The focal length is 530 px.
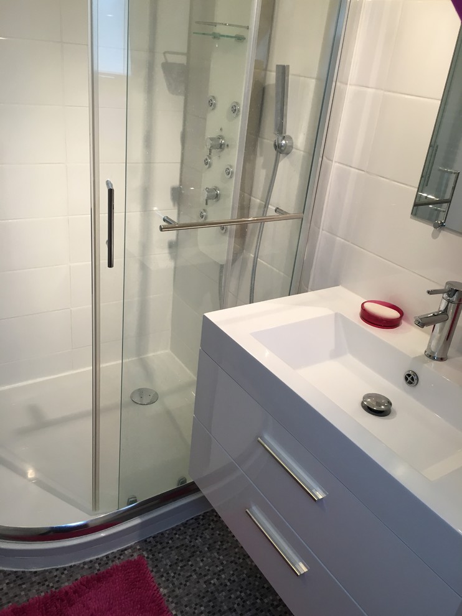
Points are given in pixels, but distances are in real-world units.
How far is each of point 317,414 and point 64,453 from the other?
4.11 feet

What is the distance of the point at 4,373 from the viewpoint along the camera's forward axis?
2199 mm

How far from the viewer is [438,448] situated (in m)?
1.10

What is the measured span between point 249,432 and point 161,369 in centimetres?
49

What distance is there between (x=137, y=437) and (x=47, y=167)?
1025mm

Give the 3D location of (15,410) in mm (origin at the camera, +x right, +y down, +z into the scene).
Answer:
(-867, 413, 2127)

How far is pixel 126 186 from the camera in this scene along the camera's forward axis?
131 cm

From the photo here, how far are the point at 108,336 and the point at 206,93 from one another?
714 millimetres

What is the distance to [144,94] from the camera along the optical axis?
4.14 feet

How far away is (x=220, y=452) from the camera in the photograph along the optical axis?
1411mm

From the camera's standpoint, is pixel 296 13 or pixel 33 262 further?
pixel 33 262

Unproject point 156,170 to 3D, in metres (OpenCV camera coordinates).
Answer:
(-0.20, -0.36, 1.39)

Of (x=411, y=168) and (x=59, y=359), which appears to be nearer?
(x=411, y=168)

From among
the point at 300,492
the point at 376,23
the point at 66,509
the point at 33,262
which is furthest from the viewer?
the point at 33,262

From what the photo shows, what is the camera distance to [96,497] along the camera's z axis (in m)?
1.68

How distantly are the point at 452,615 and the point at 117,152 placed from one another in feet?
3.83

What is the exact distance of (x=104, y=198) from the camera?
1.32m

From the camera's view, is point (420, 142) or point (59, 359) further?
point (59, 359)

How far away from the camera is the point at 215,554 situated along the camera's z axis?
1.71 m

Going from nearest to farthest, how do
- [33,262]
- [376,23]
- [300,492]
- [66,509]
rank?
[300,492] → [376,23] → [66,509] → [33,262]

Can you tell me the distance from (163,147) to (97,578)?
126 cm

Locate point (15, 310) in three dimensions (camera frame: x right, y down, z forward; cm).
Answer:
(-86, 1, 211)

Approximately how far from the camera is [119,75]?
1.23 metres
